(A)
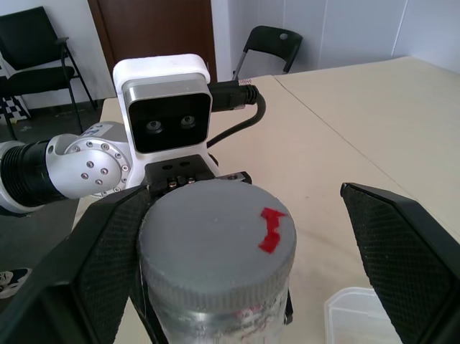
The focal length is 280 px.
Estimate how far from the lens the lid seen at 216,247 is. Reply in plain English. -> That's 7.6 centimeters.
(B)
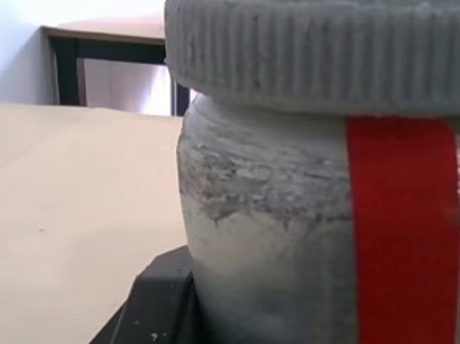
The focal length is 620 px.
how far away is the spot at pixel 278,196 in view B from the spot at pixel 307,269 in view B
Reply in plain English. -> It comes to 0.8 centimeters.
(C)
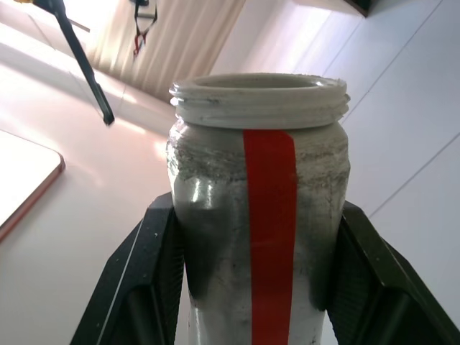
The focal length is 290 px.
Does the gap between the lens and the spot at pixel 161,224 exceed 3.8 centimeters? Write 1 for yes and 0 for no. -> 1
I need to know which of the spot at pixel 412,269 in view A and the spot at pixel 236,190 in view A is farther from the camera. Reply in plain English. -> The spot at pixel 236,190 in view A is farther.
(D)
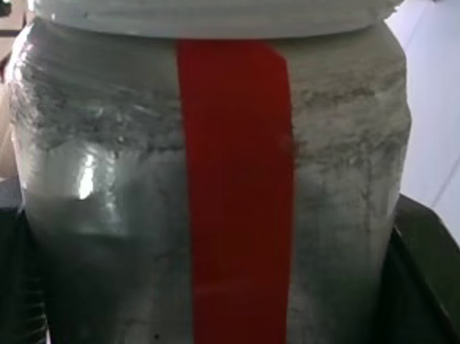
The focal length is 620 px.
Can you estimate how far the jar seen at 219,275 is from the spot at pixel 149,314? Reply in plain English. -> Straight line: 1.0 centimeters.
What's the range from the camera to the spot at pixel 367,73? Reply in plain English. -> 6.6 centimeters from the camera.
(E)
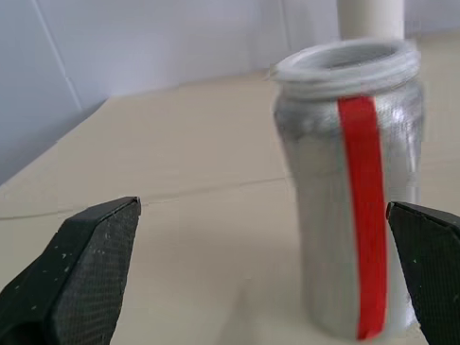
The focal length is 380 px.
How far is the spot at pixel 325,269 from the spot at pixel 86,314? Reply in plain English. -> I get 11.2 centimeters.
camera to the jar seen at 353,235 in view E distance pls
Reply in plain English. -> The camera is 13.9 centimeters from the jar seen at 353,235 in view E.
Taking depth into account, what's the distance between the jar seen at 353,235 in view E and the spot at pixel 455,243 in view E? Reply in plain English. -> That's roughly 7.0 centimeters.
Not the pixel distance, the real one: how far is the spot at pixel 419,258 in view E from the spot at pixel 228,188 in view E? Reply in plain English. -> Around 24.0 centimeters.
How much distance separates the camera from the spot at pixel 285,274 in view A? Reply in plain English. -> Roughly 7.6 centimeters from the viewpoint.
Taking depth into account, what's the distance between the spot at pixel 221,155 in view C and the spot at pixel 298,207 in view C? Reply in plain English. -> I get 2.0 centimeters.
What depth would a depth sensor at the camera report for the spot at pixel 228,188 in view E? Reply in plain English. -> 31.9 centimeters, roughly.
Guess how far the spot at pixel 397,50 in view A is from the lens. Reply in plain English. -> It's 83.0 centimeters away.
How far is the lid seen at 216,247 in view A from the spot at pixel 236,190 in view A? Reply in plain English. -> They're about 2.4 centimeters apart.
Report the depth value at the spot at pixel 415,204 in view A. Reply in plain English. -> It's roughly 7.3 centimeters from the lens.
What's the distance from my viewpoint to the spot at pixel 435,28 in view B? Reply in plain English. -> 5.5 centimeters or so.
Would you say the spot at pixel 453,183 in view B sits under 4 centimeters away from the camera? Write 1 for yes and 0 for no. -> 0
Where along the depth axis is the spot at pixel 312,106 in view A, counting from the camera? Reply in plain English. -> I'd say 58.3 centimeters.
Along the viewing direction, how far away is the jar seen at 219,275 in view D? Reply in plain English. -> It's about 6.6 centimeters away.
